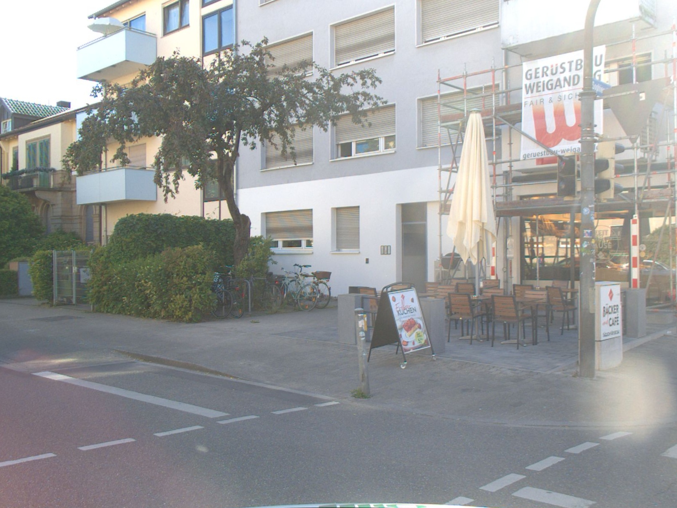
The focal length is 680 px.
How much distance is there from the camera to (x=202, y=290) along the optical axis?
15561 mm

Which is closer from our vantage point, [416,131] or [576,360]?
[576,360]

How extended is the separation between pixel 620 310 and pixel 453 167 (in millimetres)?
6644

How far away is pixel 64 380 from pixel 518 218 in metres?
12.1

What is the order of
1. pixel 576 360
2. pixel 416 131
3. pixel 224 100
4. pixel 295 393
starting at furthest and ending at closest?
1. pixel 416 131
2. pixel 224 100
3. pixel 576 360
4. pixel 295 393

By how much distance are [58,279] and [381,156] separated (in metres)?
10.1

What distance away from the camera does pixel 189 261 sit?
15.5 metres

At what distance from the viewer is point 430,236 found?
19.8 metres

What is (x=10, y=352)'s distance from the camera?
39.3 feet

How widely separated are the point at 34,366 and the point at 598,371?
331 inches

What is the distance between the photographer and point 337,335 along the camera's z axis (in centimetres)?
1303

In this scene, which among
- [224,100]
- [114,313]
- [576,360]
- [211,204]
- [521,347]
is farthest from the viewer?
[211,204]

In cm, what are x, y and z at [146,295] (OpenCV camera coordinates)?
(-461, 94, 1640)

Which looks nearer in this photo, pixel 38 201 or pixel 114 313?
pixel 114 313

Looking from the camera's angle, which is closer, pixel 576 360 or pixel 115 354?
pixel 576 360

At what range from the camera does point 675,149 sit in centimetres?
1505

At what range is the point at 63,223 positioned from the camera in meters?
33.8

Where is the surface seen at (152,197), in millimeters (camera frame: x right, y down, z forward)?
(-7886, -2305, 28932)

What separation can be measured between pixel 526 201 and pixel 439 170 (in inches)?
103

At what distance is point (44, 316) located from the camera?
57.9 ft

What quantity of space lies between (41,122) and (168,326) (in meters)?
31.7

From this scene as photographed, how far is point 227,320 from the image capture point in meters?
16.1

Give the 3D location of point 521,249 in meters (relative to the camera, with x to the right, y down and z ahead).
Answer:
(4.78, -0.10, 17.80)
